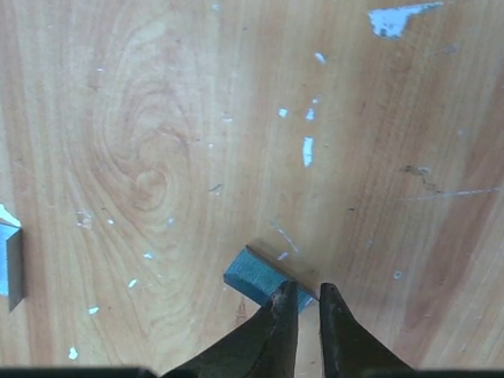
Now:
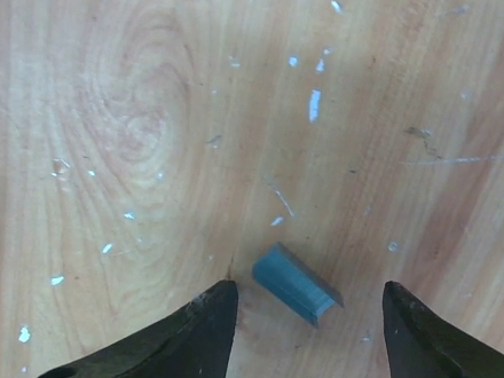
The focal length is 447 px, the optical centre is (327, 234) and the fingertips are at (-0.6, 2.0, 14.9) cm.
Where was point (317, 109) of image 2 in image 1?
[311, 155]
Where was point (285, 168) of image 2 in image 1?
[286, 210]
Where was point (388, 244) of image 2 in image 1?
[393, 273]
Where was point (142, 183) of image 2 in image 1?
[155, 228]
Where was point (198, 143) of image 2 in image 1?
[202, 192]
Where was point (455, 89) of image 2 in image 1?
[450, 127]
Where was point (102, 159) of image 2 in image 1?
[118, 210]
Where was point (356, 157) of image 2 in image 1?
[354, 196]
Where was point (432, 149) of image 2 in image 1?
[430, 184]
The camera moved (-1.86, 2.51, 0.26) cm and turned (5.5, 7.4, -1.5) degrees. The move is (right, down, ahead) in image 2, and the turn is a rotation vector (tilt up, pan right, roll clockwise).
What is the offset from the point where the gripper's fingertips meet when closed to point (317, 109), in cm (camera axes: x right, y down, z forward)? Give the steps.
Same point in image 1: (311, 155)
Lens distortion: small
With the camera's turn undone = (311, 155) rotated by (-5.5, -7.4, 1.5) degrees = (255, 197)
Shift in y = 197 − 109 = 88 px
Pixels from centre = 197 − 234 = -37 px
Depth = (focal length × move down − pixels from centre × move ahead) / shift = (447 × 2.51 − (-37) × 0.26) / 88 = (1121.97 − (-9.62)) / 88 = 1131.59 / 88 = 12.9 cm
Right of the camera = (x − centre x) × depth / focal length = (317 − 327) × 12.9 / 447 = -0.3 cm
Down from the camera = (y − centre y) × depth / focal length = (109 − 234) × 12.9 / 447 = -3.6 cm
Offset = (right, down, depth) − fingertips = (-0.3, -3.6, 12.9) − (-0.6, 2.0, 14.9) = (0.3, -5.6, -2.0) cm
Would the fingertips close on that exact spot? no
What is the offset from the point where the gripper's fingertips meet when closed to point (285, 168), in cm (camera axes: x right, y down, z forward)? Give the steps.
Same point in image 1: (286, 210)
Lens distortion: small
With the camera's turn undone = (286, 210) rotated by (-5.5, -7.4, 1.5) degrees = (227, 251)
Shift in y = 251 − 168 = 83 px
Pixels from centre = 251 − 234 = 17 px
Depth = (focal length × move down − pixels from centre × move ahead) / shift = (447 × 2.51 − 17 × 0.26) / 83 = (1121.97 − 4.42) / 83 = 1117.55 / 83 = 13.5 cm
Right of the camera = (x − centre x) × depth / focal length = (285 − 327) × 13.5 / 447 = -1.3 cm
Down from the camera = (y − centre y) × depth / focal length = (168 − 234) × 13.5 / 447 = -2.0 cm
Offset = (right, down, depth) − fingertips = (-1.3, -2.0, 13.5) − (-0.6, 2.0, 14.9) = (-0.7, -4.0, -1.4) cm
Would the fingertips close on that exact spot? no
